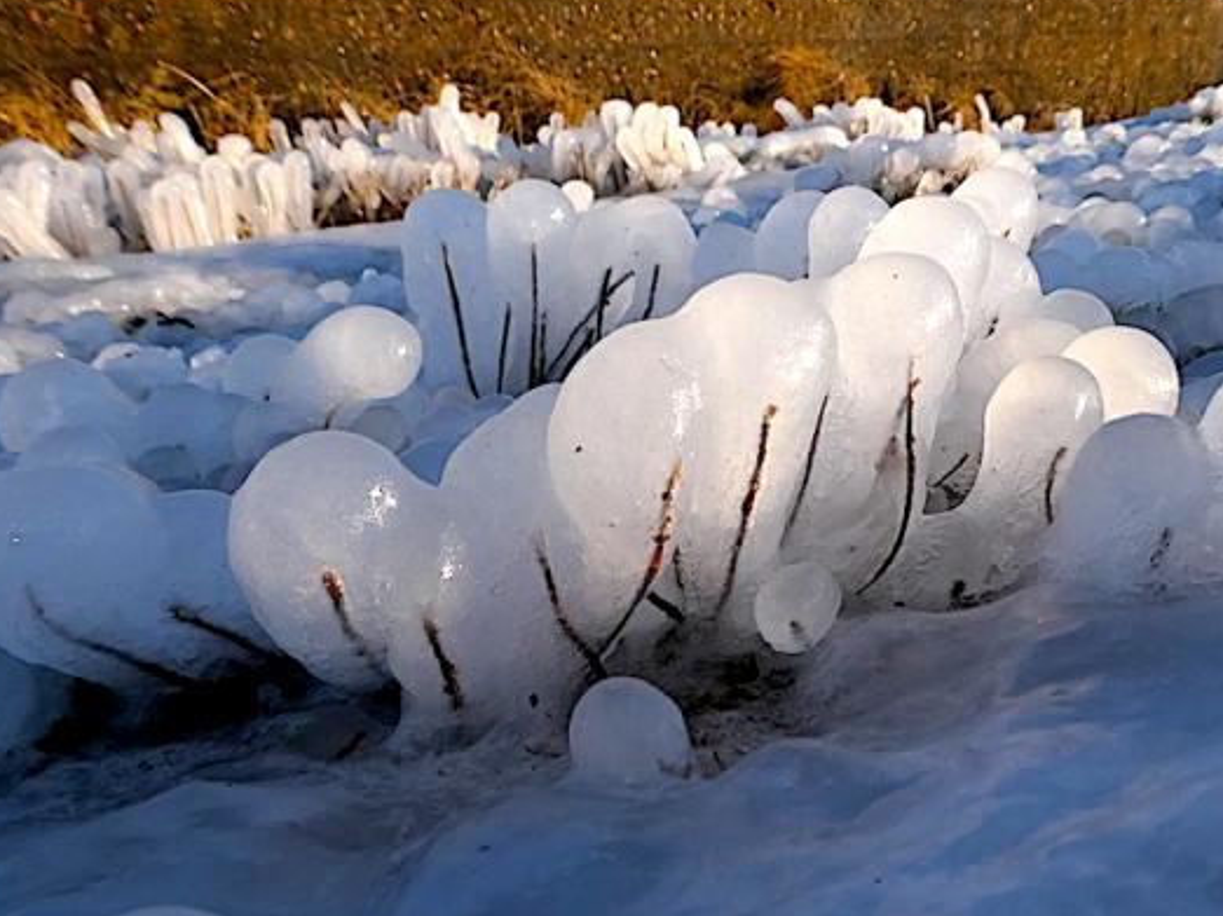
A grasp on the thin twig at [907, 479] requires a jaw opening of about 4 mm.
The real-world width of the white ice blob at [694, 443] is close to 84 mm.
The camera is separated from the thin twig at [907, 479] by 681 mm.
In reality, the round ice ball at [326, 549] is 66 mm wide.
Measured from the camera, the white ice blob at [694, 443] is 594 mm away.
